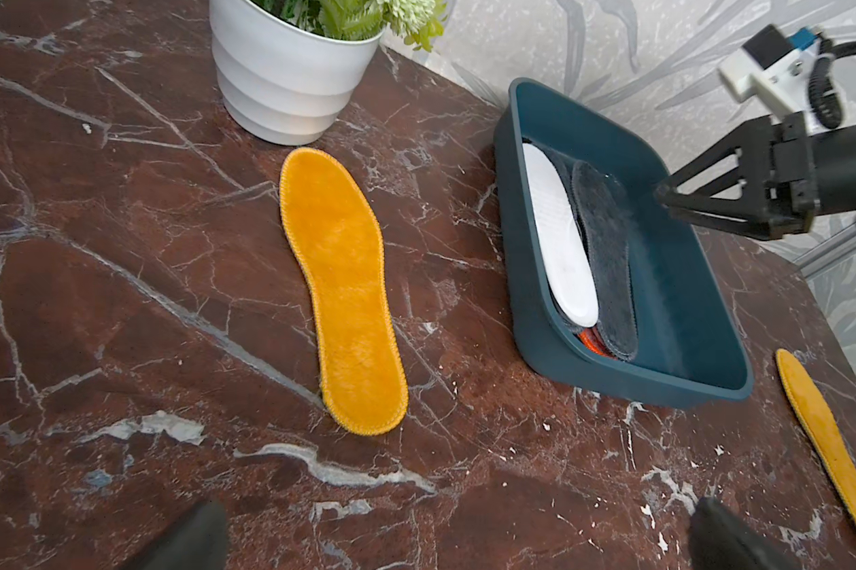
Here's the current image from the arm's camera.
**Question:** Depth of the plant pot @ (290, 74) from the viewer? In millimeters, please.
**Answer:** 331 mm

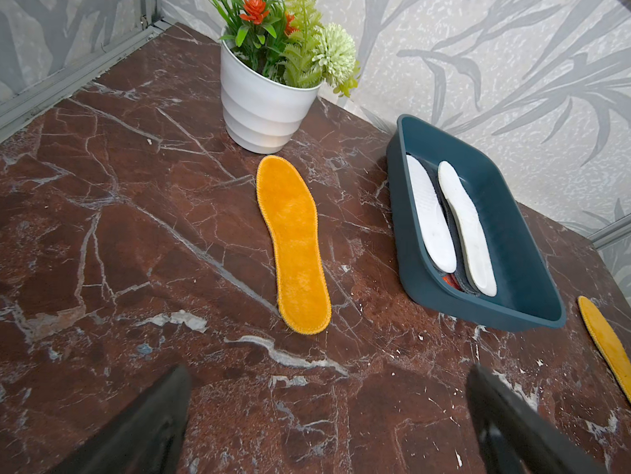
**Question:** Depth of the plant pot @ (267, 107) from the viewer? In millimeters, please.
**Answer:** 332 mm

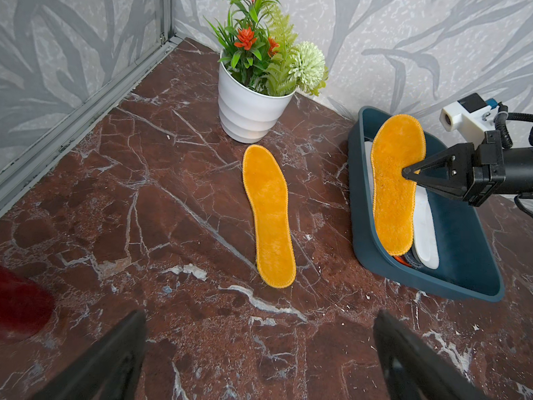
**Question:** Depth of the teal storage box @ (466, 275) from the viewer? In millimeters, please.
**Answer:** 404 mm

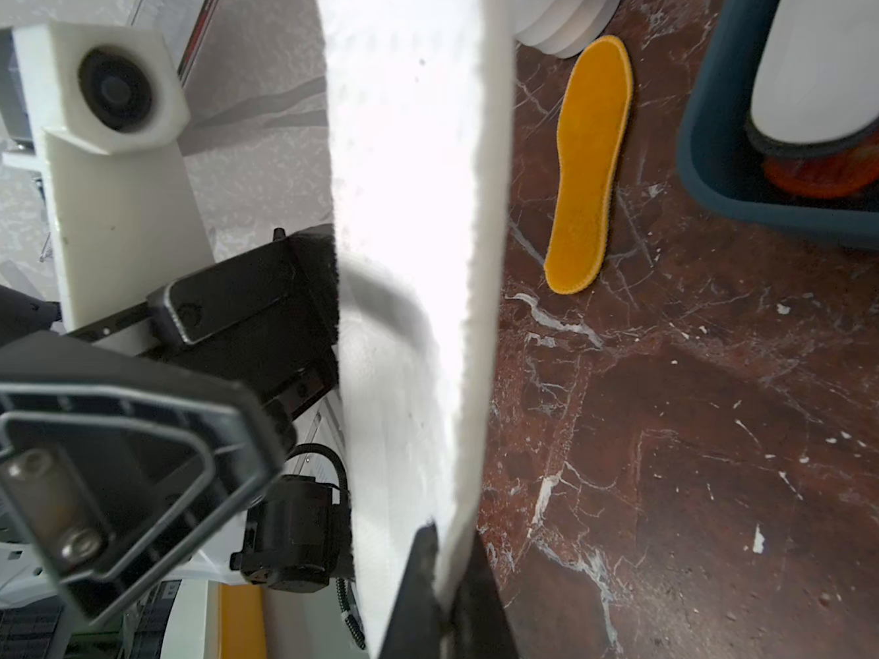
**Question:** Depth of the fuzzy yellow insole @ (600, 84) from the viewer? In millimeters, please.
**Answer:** 407 mm

